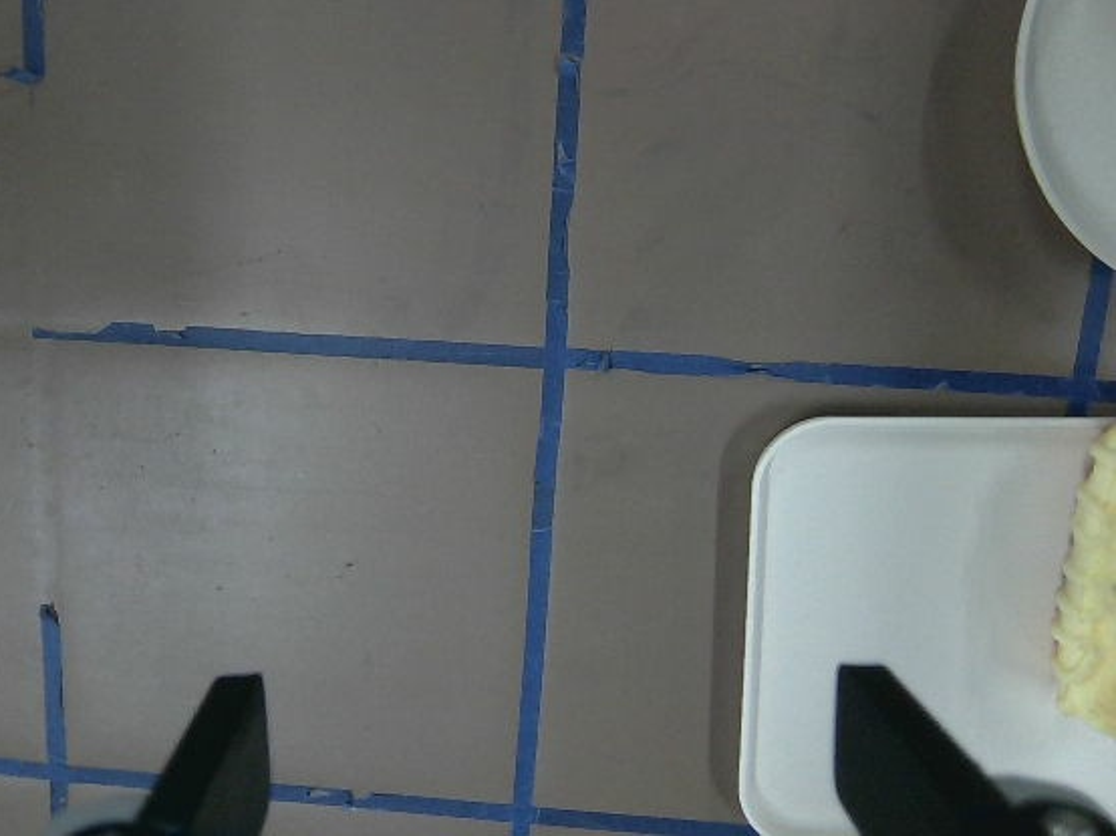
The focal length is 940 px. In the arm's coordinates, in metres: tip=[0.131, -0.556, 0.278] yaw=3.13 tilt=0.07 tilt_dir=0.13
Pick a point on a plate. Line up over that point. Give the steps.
Plate: at (907, 538)
Spot straight below the gripper: (543, 402)
Error right in the image ≈ 0.169 m
Error up in the image ≈ -0.067 m
Image right, in the arm's axes = (cos(yaw), sin(yaw)) = (cos(3.13), sin(3.13)) = (-1.000, 0.012)
Image up, in the arm's axes = (-sin(yaw), cos(yaw)) = (-0.012, -1.000)
Move = error right * image right + error up * image up = 0.169 * (-1.000, 0.012) + (-0.067) * (-0.012, -1.000) = (-0.168, 0.069) m
Target = tip + move = (0.131, -0.556) + (-0.168, 0.069) = (-0.037, -0.487) m
Length of the move = sqrt((-0.168)^2 + 0.069^2) = 0.182 m
Lined up before the move (within 0.02 m)? 0.182 >= 0.02, so no
